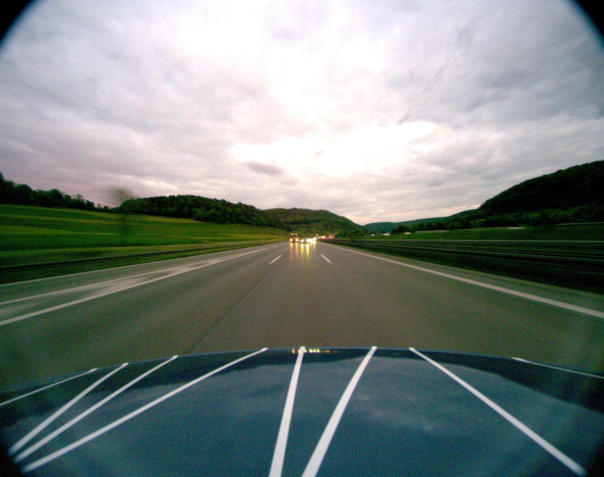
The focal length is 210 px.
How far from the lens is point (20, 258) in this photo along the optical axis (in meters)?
13.5

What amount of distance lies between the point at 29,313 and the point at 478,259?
13970 millimetres

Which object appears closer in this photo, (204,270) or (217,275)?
(217,275)

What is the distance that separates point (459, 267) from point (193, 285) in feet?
36.7

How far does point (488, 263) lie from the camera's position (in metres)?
7.72

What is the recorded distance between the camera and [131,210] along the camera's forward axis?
116ft

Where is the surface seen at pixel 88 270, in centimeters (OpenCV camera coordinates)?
(-1344, 186, 1325)

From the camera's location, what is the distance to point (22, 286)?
928cm

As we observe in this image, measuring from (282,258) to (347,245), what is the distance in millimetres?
19033

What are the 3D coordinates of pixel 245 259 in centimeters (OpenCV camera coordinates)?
(-472, 149, 1734)

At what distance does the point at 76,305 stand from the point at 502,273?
1379cm

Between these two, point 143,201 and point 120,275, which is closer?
point 120,275

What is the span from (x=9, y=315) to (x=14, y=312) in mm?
333

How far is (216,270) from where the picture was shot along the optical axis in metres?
11.6

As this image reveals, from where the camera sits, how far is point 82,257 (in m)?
16.3

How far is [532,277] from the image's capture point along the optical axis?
6884mm

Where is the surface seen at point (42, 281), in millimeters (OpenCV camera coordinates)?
(-12461, 1964, 10149)

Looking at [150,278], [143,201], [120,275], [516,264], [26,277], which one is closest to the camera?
[516,264]

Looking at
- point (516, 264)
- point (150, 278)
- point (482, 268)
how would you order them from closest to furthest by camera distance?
point (516, 264)
point (482, 268)
point (150, 278)

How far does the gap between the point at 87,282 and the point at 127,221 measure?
29617 millimetres

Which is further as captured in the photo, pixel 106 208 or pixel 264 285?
pixel 106 208

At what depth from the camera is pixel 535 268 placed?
6186 mm

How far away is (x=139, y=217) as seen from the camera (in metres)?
33.1
